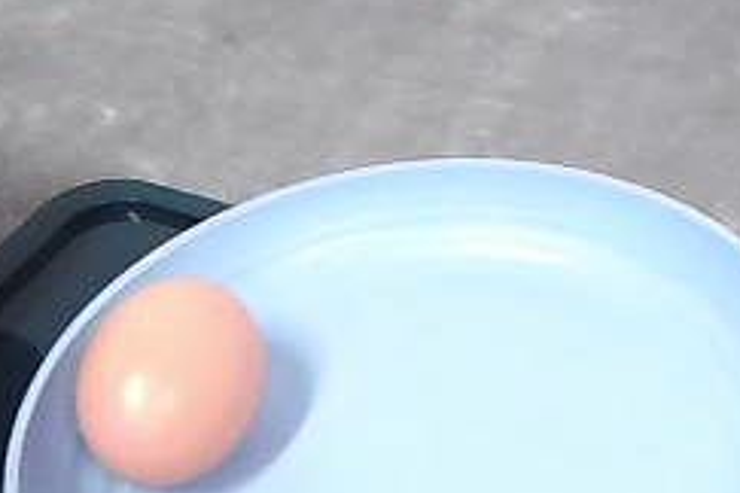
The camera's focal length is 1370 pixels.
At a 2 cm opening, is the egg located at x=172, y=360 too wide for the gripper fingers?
yes

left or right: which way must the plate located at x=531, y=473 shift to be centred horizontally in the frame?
left

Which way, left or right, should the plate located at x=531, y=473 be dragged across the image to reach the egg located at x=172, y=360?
left

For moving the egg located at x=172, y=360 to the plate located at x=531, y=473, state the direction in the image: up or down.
down

